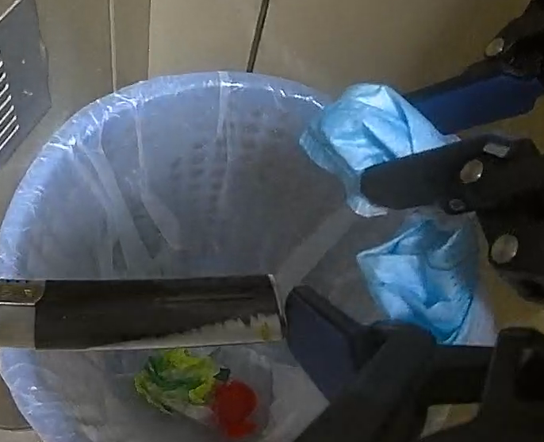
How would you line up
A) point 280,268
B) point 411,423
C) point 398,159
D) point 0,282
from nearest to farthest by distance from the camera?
point 411,423 < point 0,282 < point 398,159 < point 280,268

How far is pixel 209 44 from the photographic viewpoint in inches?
13.67

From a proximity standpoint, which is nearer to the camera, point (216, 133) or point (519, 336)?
point (519, 336)

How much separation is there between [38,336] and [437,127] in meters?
0.134

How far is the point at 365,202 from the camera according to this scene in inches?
7.50

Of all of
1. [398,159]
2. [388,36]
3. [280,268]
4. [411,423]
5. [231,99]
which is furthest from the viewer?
[280,268]

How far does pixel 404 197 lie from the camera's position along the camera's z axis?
0.171 meters

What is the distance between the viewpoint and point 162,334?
0.149m

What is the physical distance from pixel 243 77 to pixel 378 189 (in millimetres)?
178

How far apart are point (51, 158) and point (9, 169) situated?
0.096ft

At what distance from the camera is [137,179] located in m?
0.354

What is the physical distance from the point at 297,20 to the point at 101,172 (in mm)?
139

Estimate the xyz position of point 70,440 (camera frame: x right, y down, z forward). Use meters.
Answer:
(-0.085, 0.100, 0.240)

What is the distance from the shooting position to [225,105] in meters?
0.341

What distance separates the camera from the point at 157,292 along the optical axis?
153 millimetres

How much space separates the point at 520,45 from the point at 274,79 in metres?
0.201

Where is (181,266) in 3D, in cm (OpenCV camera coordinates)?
(-7.0, 3.6, 45.8)

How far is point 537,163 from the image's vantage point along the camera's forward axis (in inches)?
5.05

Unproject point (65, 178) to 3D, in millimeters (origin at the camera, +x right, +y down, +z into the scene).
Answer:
(-109, -22, 299)

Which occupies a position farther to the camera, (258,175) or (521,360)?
(258,175)

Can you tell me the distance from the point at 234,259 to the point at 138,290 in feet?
0.988

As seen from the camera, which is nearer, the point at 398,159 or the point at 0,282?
the point at 0,282

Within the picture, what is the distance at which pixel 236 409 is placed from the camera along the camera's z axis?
1.473 ft
